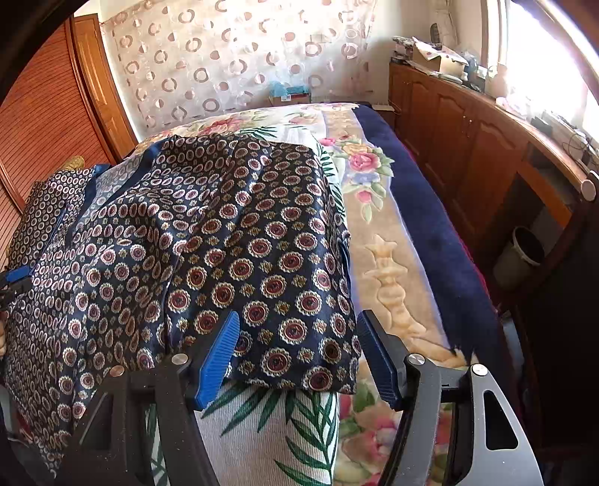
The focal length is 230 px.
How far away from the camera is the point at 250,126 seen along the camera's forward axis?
3.239ft

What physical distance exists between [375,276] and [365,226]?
140 mm

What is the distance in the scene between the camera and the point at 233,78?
142.4 centimetres

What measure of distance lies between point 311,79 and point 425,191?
4.966ft

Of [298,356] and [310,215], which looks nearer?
[298,356]

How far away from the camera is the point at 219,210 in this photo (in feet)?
0.648

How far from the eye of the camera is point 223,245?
0.555 ft

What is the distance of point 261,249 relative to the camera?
160mm

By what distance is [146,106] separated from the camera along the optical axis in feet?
4.806

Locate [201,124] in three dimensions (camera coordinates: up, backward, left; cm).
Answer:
(77.4, -112.6, 56.7)

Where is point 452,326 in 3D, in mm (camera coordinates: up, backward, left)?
(-135, -359, -295)

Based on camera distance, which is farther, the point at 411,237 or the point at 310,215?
the point at 411,237

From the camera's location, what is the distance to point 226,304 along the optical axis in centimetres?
13.5

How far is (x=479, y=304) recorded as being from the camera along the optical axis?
375 mm

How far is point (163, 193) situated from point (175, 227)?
78 mm

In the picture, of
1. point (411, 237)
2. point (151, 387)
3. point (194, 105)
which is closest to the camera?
point (151, 387)

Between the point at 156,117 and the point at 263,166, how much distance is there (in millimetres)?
2204

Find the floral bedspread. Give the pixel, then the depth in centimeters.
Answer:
(378,239), 50.5 centimeters
